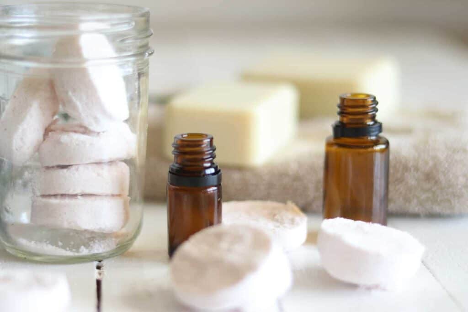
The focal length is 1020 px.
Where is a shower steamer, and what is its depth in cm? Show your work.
Position in the image: (368, 253)
Endpoints: (316, 241), (420, 265)
Apparent size = sqrt((420 - 316)^2 + (265 - 241)^2) = 107 px
Physical size ≈ 4.2 cm
Distance from the camera = focal length * physical size / apparent size = 1020 * 4.2 / 107 = 40.0 cm
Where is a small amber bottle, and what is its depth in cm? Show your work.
Position in the image: (356, 163)
Endpoints: (355, 219), (356, 93)
Apparent size = sqrt((356 - 355)^2 + (219 - 93)^2) = 126 px
Physical size ≈ 5.7 cm
Distance from the camera = focal length * physical size / apparent size = 1020 * 5.7 / 126 = 46.1 cm
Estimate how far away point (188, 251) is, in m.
0.390
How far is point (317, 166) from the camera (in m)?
0.499
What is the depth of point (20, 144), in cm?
41.7
